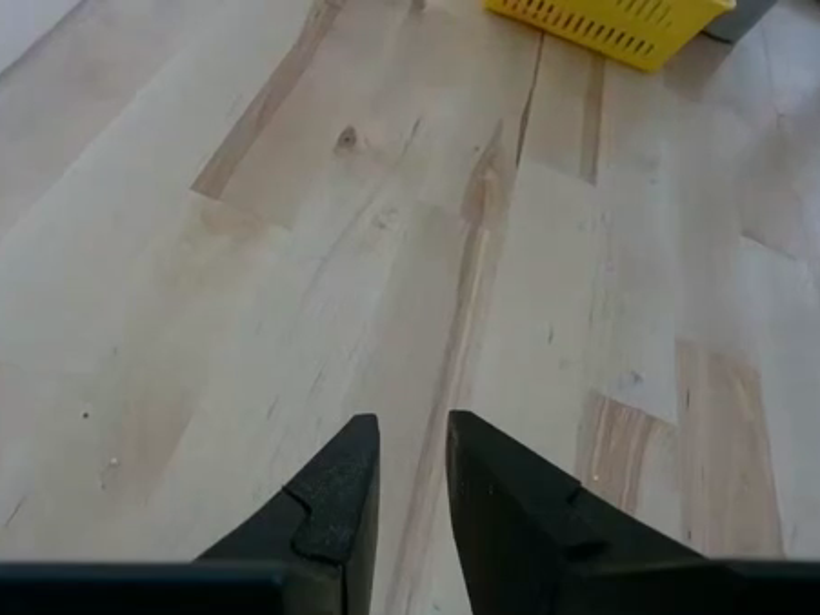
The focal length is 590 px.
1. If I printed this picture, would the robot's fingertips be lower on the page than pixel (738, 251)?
Yes.
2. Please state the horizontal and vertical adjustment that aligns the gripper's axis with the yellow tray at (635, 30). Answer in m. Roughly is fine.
Right 0.16 meters; up 0.11 meters.
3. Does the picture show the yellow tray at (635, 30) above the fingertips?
Yes.
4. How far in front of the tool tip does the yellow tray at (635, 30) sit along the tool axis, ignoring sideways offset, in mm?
319 millimeters.
